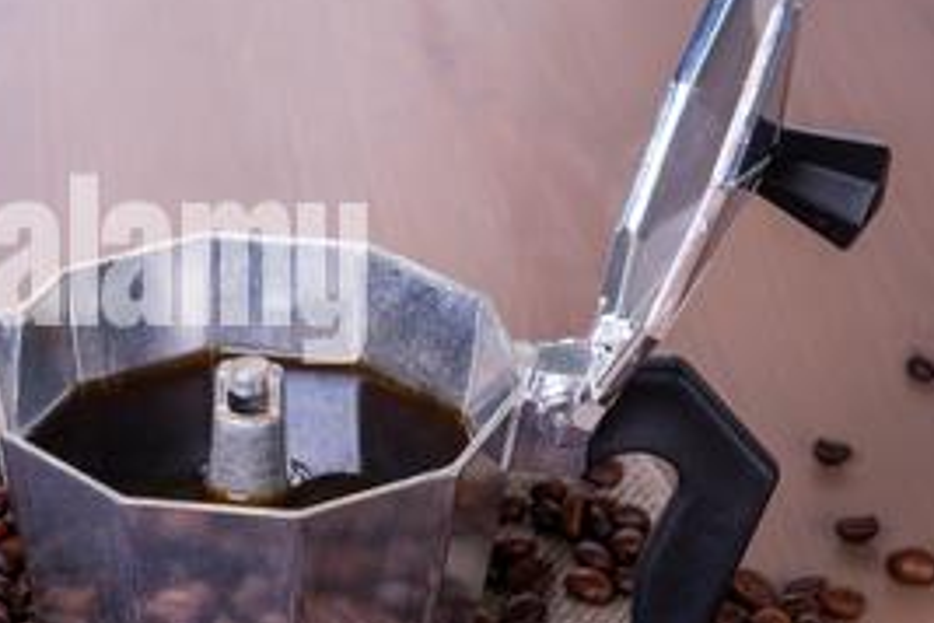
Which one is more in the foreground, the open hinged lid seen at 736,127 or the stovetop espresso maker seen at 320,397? The open hinged lid
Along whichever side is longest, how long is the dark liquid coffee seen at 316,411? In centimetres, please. Around 8.1 centimetres
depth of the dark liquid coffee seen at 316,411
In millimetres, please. Around 637 millimetres
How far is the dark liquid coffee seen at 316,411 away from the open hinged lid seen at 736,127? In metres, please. Around 0.116 metres
